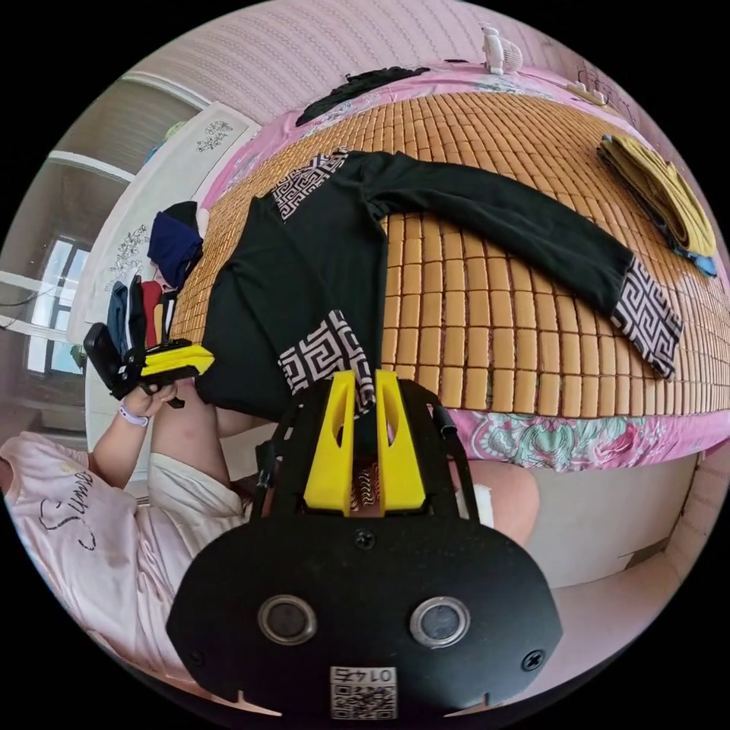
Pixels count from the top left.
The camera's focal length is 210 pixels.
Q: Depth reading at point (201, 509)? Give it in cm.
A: I'd say 29.5 centimeters.
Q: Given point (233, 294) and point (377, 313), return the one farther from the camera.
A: Point (233, 294) sits farther back.
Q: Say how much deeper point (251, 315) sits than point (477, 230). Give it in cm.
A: It's 15.9 centimeters deeper.
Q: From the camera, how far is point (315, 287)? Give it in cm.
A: Maybe 31.1 centimeters.
